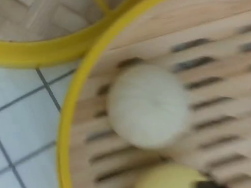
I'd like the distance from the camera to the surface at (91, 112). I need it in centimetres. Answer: Roughly 27.3 centimetres.
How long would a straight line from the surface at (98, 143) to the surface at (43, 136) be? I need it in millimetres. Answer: Roughly 47 millimetres.
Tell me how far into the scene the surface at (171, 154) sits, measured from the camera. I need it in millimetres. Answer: Roughly 299 millimetres.
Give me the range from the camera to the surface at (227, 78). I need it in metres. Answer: Roughly 0.311 metres.
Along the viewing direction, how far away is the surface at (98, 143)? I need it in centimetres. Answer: Roughly 28.8 centimetres.
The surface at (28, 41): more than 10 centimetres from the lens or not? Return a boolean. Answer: True
